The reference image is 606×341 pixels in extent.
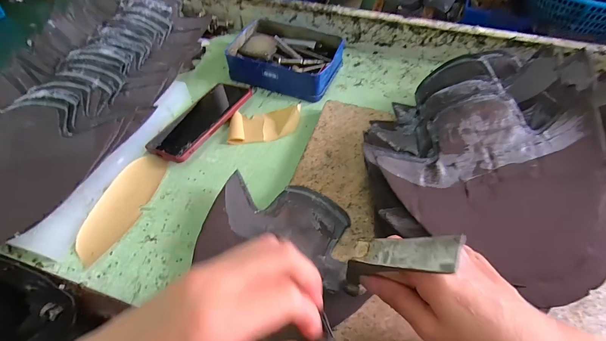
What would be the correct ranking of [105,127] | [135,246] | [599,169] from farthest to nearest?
[105,127] > [135,246] > [599,169]

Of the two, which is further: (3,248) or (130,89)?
(130,89)

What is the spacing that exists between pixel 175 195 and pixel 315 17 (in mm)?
394

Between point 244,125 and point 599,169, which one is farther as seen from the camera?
point 244,125

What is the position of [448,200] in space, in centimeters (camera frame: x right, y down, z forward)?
(13.7, 2.9, 28.0)

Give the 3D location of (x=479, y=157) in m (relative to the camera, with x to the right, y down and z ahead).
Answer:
(0.170, -0.013, 0.287)

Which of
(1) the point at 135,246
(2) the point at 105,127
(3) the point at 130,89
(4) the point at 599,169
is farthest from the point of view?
(3) the point at 130,89

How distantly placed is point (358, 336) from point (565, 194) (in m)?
0.226

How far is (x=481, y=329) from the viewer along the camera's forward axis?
16.7 centimetres

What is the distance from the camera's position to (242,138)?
0.434m

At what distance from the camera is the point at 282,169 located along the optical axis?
0.404 m

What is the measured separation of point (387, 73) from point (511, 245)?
34.6 cm

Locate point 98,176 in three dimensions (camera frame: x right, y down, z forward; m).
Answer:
(-0.255, 0.007, 0.370)

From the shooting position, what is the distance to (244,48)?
20.56 inches

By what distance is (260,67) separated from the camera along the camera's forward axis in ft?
1.638

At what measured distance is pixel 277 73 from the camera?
0.471 metres

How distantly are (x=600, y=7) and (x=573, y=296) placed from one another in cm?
111.8

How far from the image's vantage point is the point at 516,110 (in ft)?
0.952

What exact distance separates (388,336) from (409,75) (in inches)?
16.14

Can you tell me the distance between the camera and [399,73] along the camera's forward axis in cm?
51.8

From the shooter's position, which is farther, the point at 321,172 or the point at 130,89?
the point at 130,89

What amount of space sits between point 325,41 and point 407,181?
1.135ft

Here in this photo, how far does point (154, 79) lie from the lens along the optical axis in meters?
0.447
